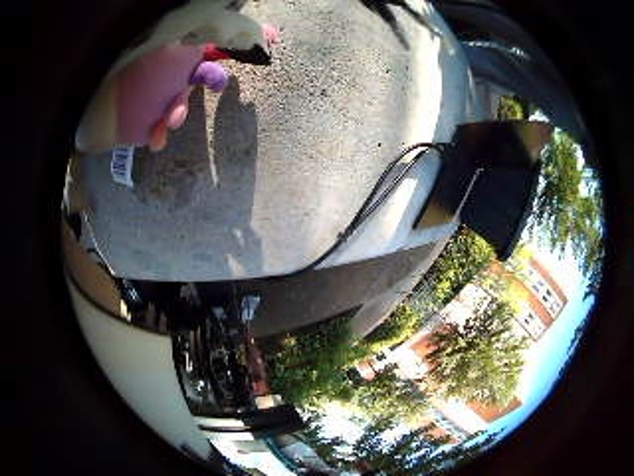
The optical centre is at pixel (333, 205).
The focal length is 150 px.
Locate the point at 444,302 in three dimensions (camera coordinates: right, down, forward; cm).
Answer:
(335.6, 244.2, 335.3)

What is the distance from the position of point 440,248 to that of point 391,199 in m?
3.86

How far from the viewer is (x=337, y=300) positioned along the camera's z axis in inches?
58.37

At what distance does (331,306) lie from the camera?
4.885 ft

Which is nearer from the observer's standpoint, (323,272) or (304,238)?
(304,238)

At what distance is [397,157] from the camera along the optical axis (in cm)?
16.7

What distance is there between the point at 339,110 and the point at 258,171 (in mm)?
86

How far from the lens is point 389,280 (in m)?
2.02

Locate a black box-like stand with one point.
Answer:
(486,179)

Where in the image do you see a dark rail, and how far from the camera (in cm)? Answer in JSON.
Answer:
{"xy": [387, 193], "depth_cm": 18.3}

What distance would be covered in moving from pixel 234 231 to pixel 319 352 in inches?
76.94

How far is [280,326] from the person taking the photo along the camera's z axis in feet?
4.01

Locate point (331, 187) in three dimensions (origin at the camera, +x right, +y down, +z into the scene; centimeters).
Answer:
(0.1, -3.3, 15.2)

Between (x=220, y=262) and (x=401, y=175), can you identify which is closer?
(x=220, y=262)

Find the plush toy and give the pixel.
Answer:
[149, 90]

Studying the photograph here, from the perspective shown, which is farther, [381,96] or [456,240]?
[456,240]

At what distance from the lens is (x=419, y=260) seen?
239.8cm

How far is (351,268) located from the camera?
1266 mm

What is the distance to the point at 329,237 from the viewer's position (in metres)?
0.19

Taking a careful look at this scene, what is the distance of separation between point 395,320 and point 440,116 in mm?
5485
